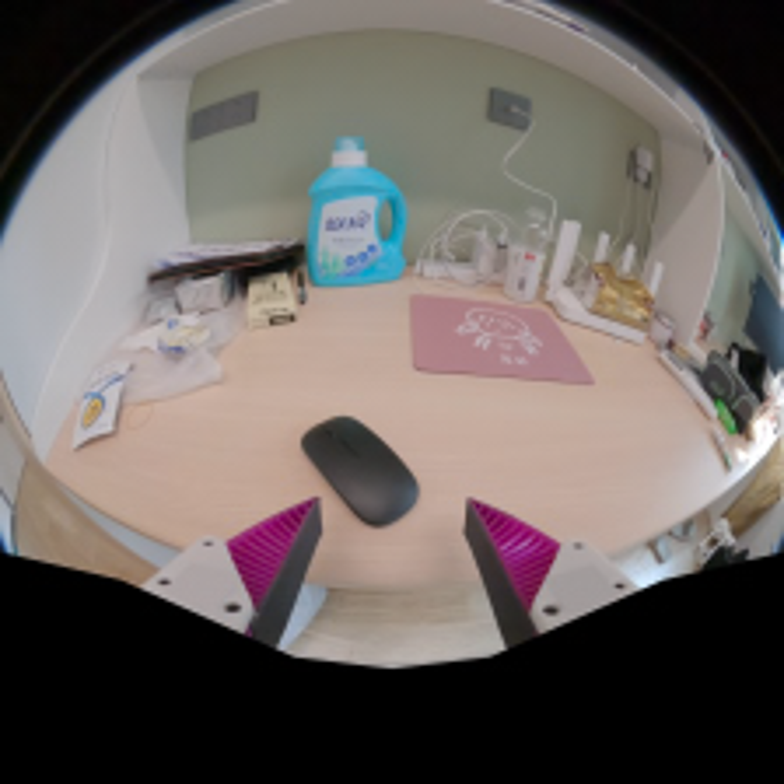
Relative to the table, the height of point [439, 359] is 0.0 cm.
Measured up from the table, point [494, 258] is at 6.4 cm.
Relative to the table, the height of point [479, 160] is 26.0 cm.
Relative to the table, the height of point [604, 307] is 5.4 cm.
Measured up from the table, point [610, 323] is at 2.8 cm.
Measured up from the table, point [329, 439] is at 2.0 cm.
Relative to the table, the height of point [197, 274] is 6.7 cm.
